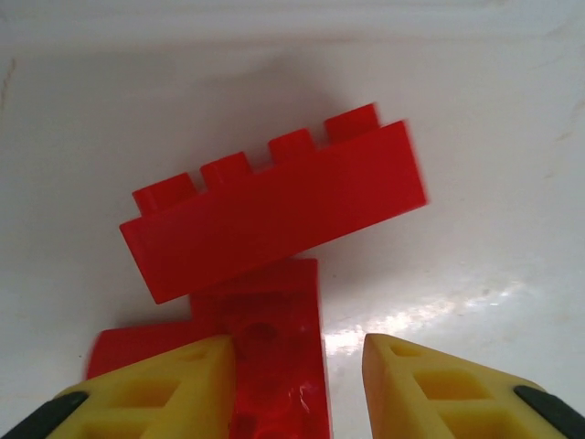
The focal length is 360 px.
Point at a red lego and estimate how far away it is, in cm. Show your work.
Pixel: (192, 241)
Endpoints: (132, 255), (410, 147)
Size in the image = √((410 - 132)² + (255 - 147)²) = 298 px
Real size ≈ 6.4 cm
Depth = focal length × real size / size in the image = 360 × 6.4 / 298 = 7.7 cm
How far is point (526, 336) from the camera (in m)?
0.125
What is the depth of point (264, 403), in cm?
9.7
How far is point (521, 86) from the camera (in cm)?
10.6
